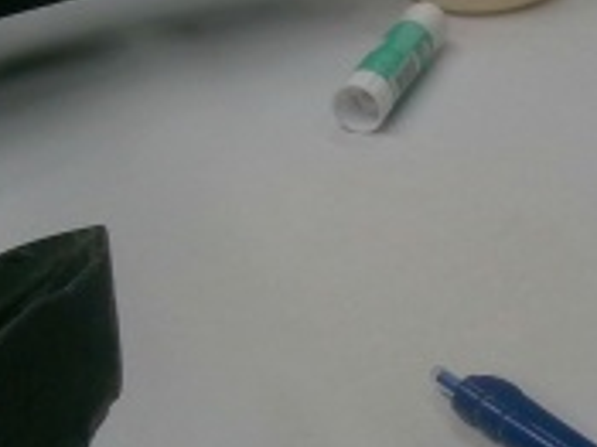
### Is it the case that the glue stick at (390, 66) lies farther from the camera than pixel (278, 428)?
[a] Yes
[b] No
[a] Yes

### Guess how far pixel (278, 110) is from the lens.
[a] 3.7 centimetres
[b] 37.0 centimetres
[c] 8.0 centimetres
[d] 17.2 centimetres
[b] 37.0 centimetres

### Can you tell how far pixel (407, 196) is from the camera?
[a] 45.3 centimetres
[b] 29.3 centimetres
[b] 29.3 centimetres

### How much further from the camera does pixel (80, 121) appear to be than pixel (329, 175)?
[a] 4.9 centimetres
[b] 8.2 centimetres
[b] 8.2 centimetres

### Find the distance between pixel (267, 312) and the camera.
[a] 52.0 centimetres
[b] 25.5 centimetres
[b] 25.5 centimetres

### Estimate the distance from the camera to pixel (496, 165).
[a] 20.3 centimetres
[b] 29.9 centimetres
[c] 44.0 centimetres
[d] 64.7 centimetres
[b] 29.9 centimetres

